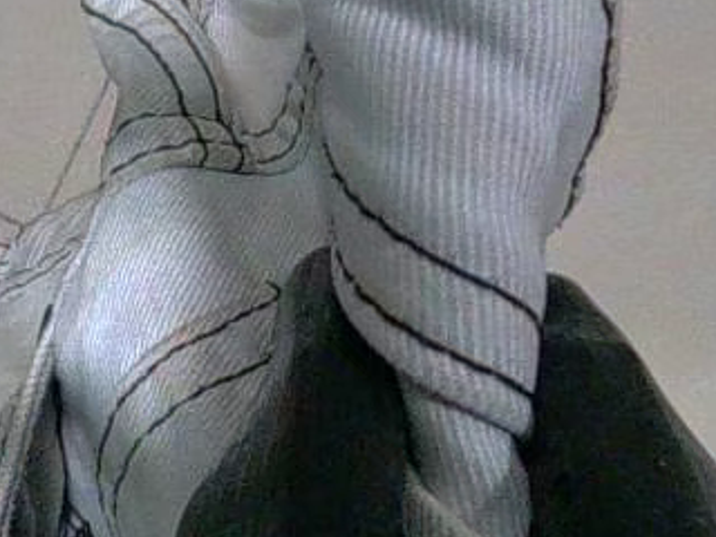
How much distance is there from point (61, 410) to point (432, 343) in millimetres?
68

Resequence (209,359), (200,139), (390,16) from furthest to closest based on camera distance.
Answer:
1. (200,139)
2. (209,359)
3. (390,16)

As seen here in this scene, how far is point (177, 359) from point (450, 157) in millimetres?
54

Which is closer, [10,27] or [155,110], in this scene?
[155,110]

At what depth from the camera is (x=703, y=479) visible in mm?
62

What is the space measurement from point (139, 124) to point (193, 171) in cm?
1.7

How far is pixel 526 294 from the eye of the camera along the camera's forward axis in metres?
0.064

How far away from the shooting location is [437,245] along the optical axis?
0.062 meters

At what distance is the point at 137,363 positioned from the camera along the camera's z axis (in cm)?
10.5

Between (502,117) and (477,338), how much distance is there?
15 millimetres

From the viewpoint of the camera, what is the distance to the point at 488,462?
0.207 ft

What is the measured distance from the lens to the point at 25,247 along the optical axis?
0.144m

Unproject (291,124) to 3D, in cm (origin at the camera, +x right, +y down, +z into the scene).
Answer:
(-1.0, -2.1, 13.2)

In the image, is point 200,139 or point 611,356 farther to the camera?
point 200,139

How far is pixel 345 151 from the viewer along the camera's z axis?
0.211 ft

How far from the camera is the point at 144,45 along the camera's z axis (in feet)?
0.443

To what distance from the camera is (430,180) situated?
2.38 inches

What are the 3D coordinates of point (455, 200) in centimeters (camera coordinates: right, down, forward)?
(0.7, -0.5, 6.1)

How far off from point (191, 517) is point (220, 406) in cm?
3.7

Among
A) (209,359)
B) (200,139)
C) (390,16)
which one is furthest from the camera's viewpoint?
(200,139)

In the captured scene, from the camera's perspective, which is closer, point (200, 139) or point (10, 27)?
point (200, 139)

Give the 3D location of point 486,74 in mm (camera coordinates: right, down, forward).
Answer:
(8, -13, 59)

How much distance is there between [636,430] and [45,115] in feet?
2.003
